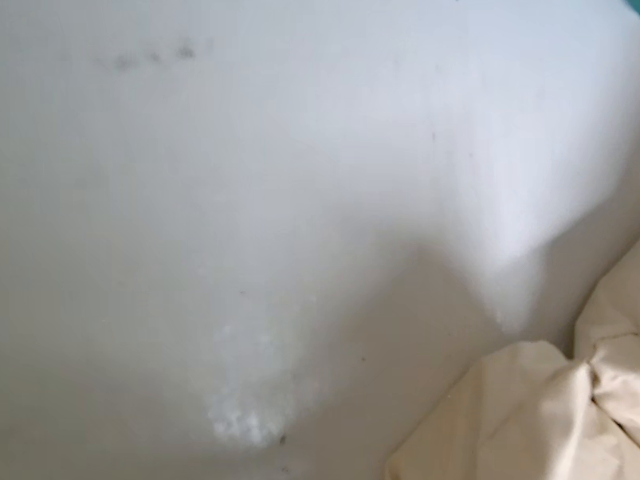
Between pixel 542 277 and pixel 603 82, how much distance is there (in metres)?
0.042

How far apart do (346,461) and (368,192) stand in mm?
46

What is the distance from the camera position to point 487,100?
0.301 ft

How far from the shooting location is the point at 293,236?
0.265ft

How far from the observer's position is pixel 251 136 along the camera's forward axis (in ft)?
0.246

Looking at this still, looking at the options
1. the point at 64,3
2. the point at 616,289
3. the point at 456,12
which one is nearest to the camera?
the point at 64,3

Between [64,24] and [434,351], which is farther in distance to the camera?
[434,351]

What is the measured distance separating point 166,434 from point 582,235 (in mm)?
93

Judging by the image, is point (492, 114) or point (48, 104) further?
point (492, 114)

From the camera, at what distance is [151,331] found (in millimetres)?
75

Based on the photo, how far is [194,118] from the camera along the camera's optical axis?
7.2 cm

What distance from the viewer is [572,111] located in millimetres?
104

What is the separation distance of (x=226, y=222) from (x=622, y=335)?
0.272 ft

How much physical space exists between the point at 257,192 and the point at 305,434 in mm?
39

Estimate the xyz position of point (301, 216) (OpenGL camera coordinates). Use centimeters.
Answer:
(-0.2, 0.3, -8.0)

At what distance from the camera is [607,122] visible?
0.110m

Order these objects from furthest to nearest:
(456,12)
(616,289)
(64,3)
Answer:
(616,289), (456,12), (64,3)

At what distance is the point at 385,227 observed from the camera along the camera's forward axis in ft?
0.288

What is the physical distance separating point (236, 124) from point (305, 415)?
4.4 centimetres

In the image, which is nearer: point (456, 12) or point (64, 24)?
point (64, 24)

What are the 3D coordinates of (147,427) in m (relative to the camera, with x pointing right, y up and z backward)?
(-0.022, -0.024, -0.078)

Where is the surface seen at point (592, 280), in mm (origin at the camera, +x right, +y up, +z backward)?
(68, -9, -121)

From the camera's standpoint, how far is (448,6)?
0.085 meters
